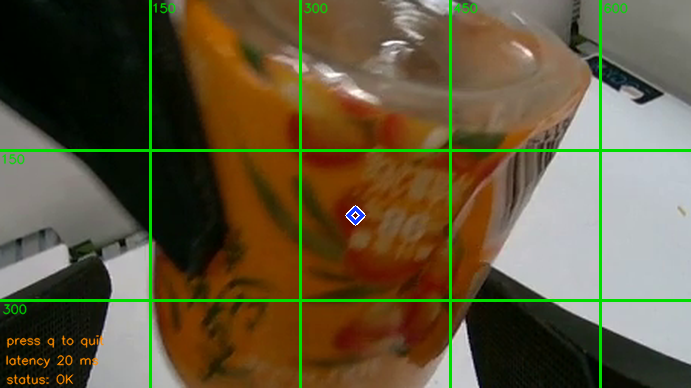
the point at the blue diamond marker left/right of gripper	Right.
